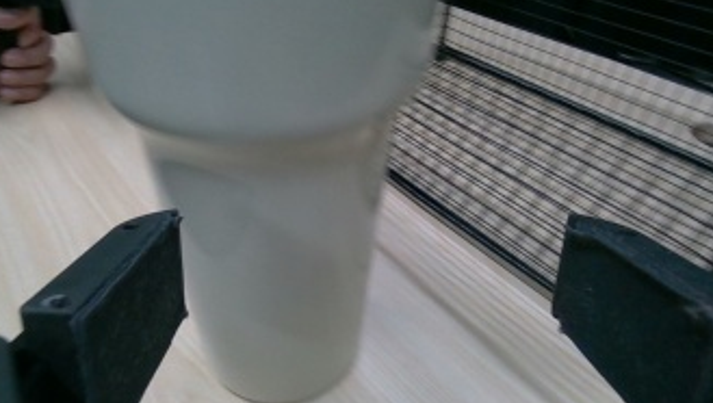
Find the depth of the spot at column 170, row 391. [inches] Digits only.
8.1

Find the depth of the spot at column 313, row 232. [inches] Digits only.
6.0

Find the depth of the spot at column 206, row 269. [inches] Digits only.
6.3

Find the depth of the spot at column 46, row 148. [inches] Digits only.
13.3

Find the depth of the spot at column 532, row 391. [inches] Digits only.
8.7

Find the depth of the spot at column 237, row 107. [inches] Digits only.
4.6

